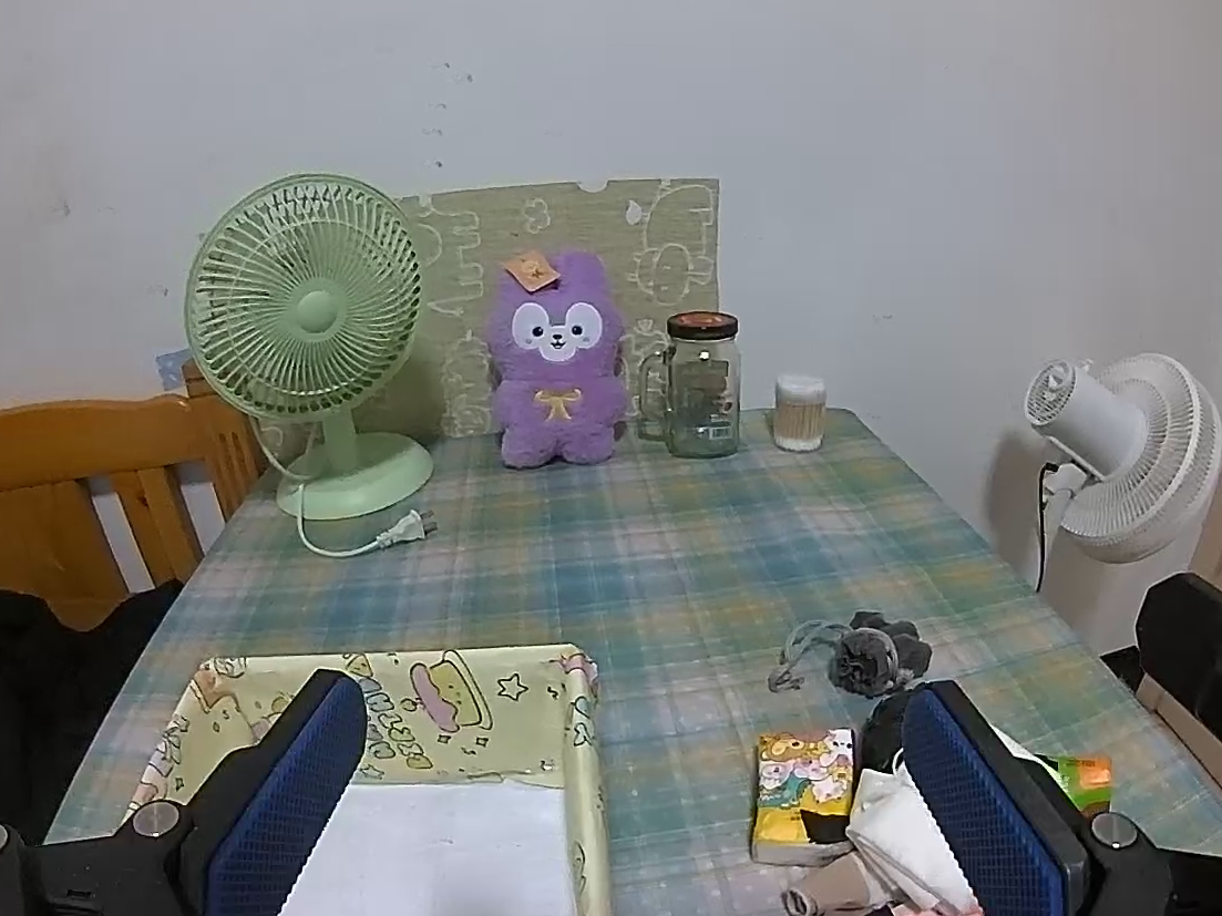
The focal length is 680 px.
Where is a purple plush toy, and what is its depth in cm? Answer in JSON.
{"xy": [558, 398], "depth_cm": 67.2}
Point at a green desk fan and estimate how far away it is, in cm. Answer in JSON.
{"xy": [306, 278], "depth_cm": 48.8}
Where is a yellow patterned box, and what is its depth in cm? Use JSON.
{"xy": [510, 713], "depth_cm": 30.9}
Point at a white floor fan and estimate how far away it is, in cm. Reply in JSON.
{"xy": [1137, 428], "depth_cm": 68.6}
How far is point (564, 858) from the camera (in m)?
0.293
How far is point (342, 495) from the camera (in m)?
0.628
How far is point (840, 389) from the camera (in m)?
0.830
